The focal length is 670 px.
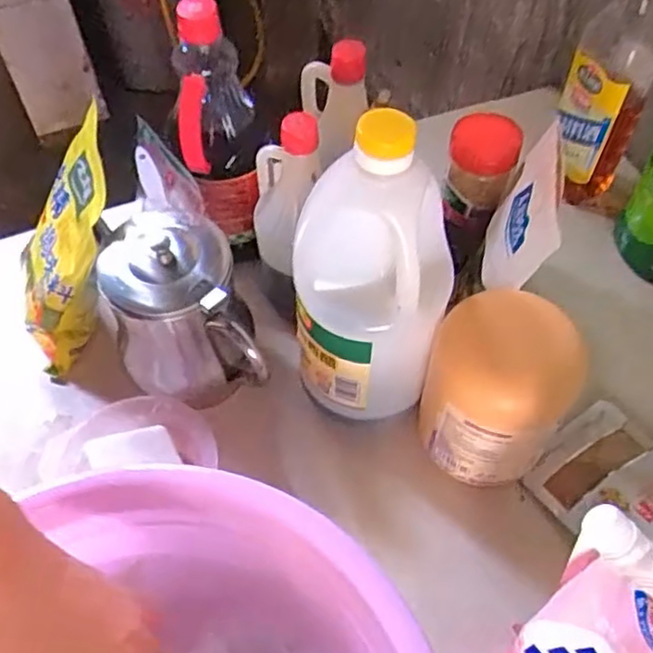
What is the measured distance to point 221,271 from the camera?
1.780ft

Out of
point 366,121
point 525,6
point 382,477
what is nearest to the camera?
point 366,121

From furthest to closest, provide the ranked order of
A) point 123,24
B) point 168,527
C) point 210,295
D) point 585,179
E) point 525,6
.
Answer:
point 123,24 > point 525,6 > point 585,179 > point 210,295 > point 168,527

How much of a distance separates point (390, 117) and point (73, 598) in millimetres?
313

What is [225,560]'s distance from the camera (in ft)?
1.54

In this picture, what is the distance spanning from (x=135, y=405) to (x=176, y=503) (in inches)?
6.62

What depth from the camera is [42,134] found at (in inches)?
63.35

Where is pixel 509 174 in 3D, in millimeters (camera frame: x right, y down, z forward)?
(164, -137, 605)

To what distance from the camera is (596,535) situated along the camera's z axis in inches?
12.20

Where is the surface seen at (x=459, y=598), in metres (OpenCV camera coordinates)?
(0.108, 0.222, 0.548)

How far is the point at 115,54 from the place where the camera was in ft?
5.62

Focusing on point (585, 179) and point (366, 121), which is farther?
point (585, 179)

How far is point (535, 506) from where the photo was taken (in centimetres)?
56.5

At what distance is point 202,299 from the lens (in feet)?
1.65

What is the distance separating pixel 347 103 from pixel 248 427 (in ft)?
1.01

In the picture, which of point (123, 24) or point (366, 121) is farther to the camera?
point (123, 24)

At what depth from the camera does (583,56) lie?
2.148ft

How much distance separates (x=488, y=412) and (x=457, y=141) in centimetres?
25.1

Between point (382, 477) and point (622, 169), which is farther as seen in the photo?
point (622, 169)

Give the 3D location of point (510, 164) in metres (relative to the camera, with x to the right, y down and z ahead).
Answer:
(0.164, -0.145, 0.600)

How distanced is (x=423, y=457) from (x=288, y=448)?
118mm

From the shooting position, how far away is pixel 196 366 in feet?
1.86

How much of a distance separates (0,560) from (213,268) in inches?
10.99
